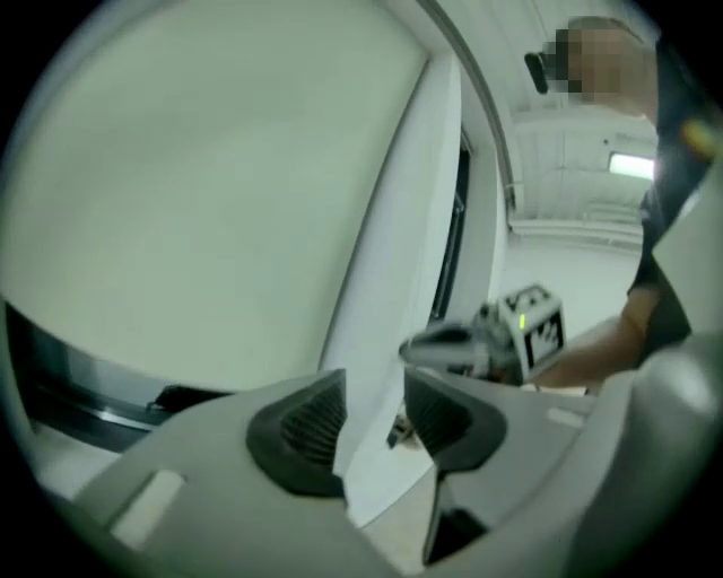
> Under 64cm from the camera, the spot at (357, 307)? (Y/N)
Y
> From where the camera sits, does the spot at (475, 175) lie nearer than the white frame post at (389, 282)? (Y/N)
N
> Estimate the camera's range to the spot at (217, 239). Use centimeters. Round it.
Its depth is about 18cm.
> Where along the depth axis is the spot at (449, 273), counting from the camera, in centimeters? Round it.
101cm, roughly.
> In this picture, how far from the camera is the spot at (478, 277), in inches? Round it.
The camera is 36in from the spot at (478, 277).
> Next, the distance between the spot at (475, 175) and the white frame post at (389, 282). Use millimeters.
approx 1389mm
